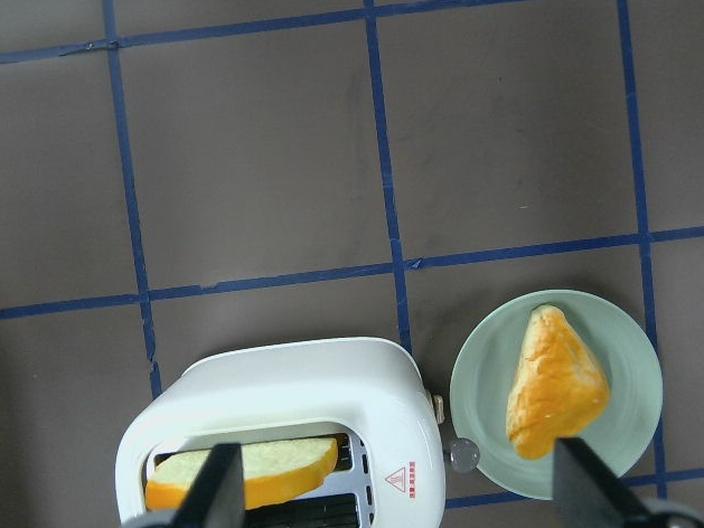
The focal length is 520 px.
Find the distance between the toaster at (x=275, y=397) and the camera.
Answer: 13.8 in.
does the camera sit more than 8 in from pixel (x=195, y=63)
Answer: Yes.
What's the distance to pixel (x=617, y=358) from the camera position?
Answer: 19.5 in.
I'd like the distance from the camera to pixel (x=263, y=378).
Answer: 15.2 in.
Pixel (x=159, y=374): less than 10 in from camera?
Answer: No.
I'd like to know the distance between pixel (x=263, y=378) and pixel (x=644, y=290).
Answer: 14.7 in.
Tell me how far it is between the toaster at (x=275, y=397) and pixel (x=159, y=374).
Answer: 8.2 in.
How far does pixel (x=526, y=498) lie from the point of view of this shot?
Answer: 20.1 in.
